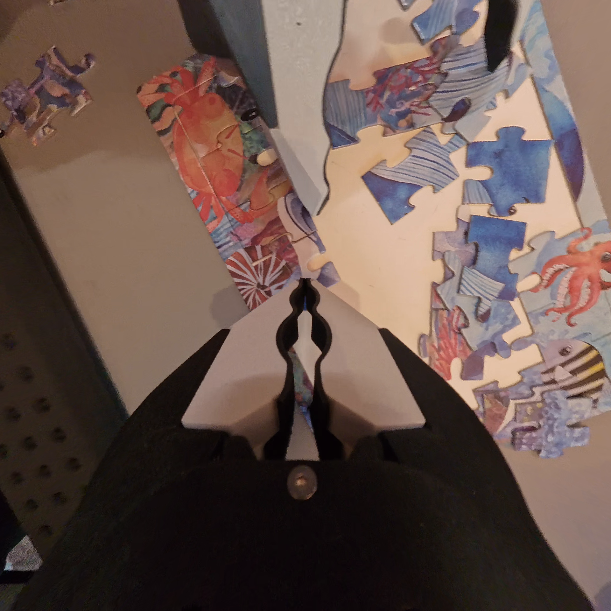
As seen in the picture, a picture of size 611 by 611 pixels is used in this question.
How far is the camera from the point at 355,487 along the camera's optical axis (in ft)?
0.160

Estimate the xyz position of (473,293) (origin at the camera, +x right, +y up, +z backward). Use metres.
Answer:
(0.104, 0.008, -0.160)

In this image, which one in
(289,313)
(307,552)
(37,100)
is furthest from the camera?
(37,100)

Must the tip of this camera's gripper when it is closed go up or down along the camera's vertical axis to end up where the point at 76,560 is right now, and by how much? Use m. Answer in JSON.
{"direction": "down", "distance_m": 0.057}

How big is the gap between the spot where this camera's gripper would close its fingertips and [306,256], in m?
0.018

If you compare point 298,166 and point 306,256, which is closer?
point 298,166

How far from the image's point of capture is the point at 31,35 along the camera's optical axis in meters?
0.147

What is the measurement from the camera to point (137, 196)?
159mm

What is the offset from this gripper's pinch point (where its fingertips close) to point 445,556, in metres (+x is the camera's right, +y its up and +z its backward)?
(0.022, -0.055, 0.112)

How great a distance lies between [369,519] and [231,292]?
0.143 meters

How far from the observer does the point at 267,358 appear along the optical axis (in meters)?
0.082

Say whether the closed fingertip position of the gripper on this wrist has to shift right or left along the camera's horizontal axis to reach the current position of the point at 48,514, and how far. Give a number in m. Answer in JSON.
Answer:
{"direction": "left", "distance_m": 0.174}

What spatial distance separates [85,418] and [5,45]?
0.226 meters

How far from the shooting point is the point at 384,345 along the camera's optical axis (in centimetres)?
8.7

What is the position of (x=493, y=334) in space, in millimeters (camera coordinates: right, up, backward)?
(119, -18, -163)

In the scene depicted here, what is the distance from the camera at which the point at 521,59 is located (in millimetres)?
141

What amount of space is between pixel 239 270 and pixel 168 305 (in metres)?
0.053

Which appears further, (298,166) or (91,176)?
(91,176)

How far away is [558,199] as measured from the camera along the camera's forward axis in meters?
0.150

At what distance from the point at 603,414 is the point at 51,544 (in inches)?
15.03

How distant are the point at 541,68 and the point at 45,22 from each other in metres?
0.279

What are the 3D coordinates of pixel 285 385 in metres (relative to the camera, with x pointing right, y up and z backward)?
(-0.006, -0.023, -0.073)

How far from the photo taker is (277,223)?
15.9cm

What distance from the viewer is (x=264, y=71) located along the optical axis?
0.079 metres

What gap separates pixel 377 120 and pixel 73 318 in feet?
0.757

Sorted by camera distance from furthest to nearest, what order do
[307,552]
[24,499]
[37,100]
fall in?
[24,499], [37,100], [307,552]

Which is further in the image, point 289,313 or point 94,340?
point 94,340
